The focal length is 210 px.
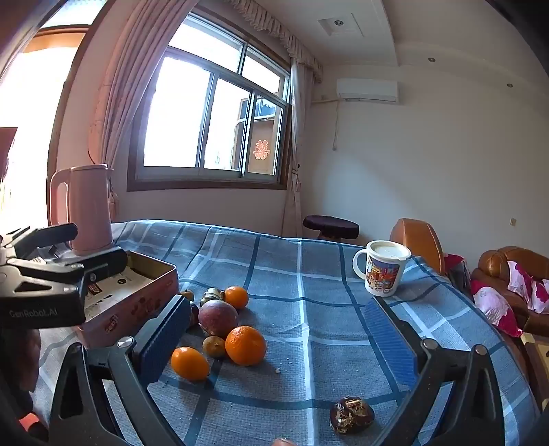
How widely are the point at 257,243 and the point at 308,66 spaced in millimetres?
2580

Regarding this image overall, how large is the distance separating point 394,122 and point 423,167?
2.021 feet

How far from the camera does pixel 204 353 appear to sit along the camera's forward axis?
0.689 ft

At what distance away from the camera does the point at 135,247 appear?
0.449m

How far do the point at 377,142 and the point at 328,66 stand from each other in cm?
132.7

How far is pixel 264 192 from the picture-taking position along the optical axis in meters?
2.174

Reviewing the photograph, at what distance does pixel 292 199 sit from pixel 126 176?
1.857m

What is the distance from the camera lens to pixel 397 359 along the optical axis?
67mm

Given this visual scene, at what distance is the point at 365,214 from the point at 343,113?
129.8 centimetres

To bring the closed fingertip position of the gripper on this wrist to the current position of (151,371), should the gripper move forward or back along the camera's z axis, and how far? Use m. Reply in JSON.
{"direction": "back", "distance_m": 0.071}

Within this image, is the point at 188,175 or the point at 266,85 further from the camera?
the point at 266,85

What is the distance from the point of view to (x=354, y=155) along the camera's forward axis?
2.259 meters

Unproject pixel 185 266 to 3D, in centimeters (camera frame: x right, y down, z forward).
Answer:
(-19.2, 6.3, 41.0)

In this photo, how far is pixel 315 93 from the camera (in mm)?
2322

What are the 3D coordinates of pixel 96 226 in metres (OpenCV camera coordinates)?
(-0.457, -0.024, 0.387)

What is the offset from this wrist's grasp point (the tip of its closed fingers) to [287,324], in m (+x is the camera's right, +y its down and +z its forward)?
(0.014, 0.091, 0.158)

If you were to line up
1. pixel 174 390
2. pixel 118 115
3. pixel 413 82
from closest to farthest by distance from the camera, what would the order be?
pixel 174 390, pixel 118 115, pixel 413 82

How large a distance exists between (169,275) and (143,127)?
3.880ft

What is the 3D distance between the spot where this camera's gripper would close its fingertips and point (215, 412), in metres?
0.138

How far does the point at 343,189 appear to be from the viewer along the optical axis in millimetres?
2416

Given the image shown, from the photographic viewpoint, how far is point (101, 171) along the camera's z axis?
0.372m

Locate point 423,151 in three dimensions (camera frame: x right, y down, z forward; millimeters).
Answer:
(1642, -950, 1792)

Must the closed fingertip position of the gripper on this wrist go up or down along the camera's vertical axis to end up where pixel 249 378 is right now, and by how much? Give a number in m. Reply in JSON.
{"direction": "down", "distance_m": 0.114}

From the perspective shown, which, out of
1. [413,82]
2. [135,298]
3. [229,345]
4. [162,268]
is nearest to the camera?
[229,345]

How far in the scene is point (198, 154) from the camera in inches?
57.93

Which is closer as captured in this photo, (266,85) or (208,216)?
(208,216)

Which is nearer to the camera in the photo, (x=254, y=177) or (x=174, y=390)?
(x=174, y=390)
